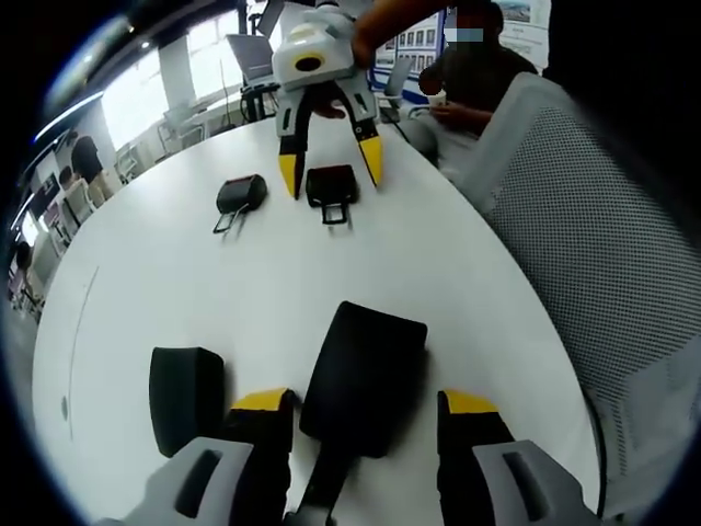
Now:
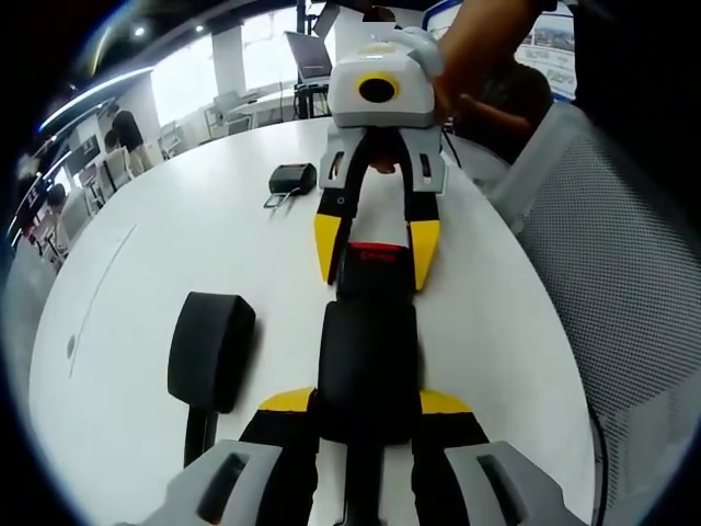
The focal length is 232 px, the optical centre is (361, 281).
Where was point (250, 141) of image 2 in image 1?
[202, 154]
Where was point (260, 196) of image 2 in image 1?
[211, 218]
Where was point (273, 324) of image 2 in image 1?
[242, 364]
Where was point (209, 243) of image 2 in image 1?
[168, 280]
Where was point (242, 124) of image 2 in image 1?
[195, 135]
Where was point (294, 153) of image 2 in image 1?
[243, 163]
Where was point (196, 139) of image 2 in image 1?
[152, 158]
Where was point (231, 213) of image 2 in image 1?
[185, 241]
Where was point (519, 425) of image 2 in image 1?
[513, 427]
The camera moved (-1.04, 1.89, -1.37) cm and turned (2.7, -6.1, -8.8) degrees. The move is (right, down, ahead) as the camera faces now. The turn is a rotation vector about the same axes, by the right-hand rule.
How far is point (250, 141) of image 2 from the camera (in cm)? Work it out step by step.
Same point in image 1: (202, 154)
Lens distortion: too large to triangulate
Estimated depth ≈ 43.2 cm
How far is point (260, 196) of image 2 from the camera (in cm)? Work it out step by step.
Same point in image 1: (211, 218)
Lens distortion: too large to triangulate
Estimated depth ≈ 25.4 cm
